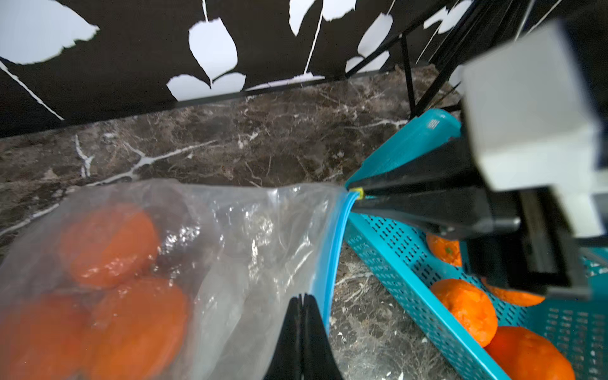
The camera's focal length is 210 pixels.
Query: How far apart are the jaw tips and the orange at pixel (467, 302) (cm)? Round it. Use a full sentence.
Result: Distance from the claw tips to the orange at pixel (467, 302) is estimated at 26 cm.
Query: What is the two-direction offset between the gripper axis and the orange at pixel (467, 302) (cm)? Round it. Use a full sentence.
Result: The gripper should go 20 cm to the right and 14 cm down.
